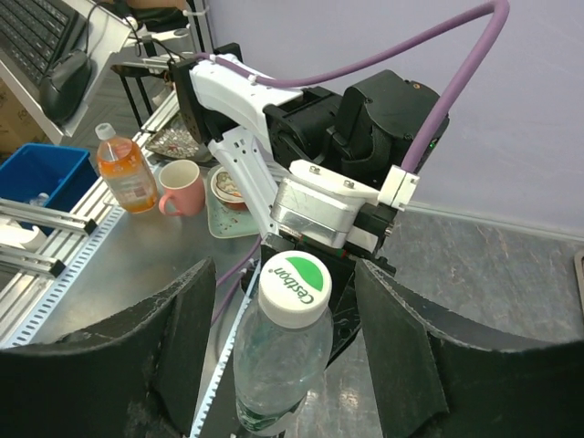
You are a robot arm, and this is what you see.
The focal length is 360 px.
Estimate the actual length of the bottle at pixel (x=124, y=171). I need it in cm. Roughly is fine.
=> I'd guess 20 centimetres.
Ignore everything else; how wide is the bottle at pixel (x=124, y=171) in cm? Roughly is fine.
=> roughly 9 centimetres
Before the grasp: does the white Cestbon cap at pixel (x=295, y=278) fit within a 1 centimetre grip aperture?
=> no
Can you tell me which is farther away, the bottle at pixel (x=124, y=171) or the white Cestbon cap at pixel (x=295, y=278)?
=> The bottle.
